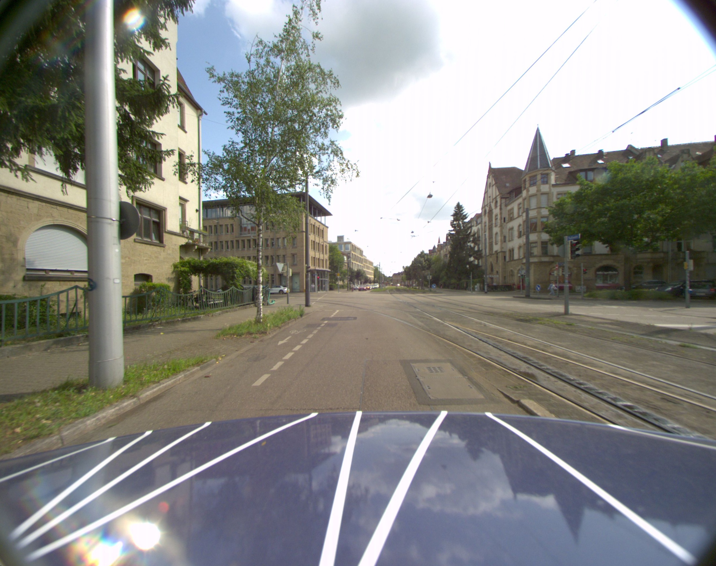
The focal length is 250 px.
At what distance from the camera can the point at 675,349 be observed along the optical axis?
6.52m

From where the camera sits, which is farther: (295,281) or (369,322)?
(295,281)

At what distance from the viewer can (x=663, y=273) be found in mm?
34412

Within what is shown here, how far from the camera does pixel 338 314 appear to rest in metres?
13.7

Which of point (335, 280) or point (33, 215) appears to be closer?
point (33, 215)

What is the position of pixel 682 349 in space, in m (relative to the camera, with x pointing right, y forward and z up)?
(8.43, 6.55, -1.65)

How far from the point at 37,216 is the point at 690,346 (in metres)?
20.2

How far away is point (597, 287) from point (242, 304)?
46.0 meters

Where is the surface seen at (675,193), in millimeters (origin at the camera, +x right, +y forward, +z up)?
(26707, 21229, 7786)

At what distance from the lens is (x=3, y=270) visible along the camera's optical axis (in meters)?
7.70

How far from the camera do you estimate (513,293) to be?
4217 centimetres

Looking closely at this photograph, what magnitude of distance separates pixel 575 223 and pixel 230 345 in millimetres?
32348

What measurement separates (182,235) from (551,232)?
34596 mm

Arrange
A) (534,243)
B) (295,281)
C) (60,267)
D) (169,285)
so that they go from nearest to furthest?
1. (60,267)
2. (169,285)
3. (534,243)
4. (295,281)

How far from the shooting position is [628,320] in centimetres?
1222

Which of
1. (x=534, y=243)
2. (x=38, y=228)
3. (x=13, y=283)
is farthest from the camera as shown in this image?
(x=534, y=243)

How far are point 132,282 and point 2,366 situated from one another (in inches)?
319

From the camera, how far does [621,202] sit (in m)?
22.6

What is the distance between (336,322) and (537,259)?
38151mm

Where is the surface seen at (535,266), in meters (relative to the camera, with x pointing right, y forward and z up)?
(26.29, 37.57, 2.91)

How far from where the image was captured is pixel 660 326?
1060cm

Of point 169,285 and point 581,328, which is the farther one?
point 169,285

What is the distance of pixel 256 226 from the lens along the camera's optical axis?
28.7ft
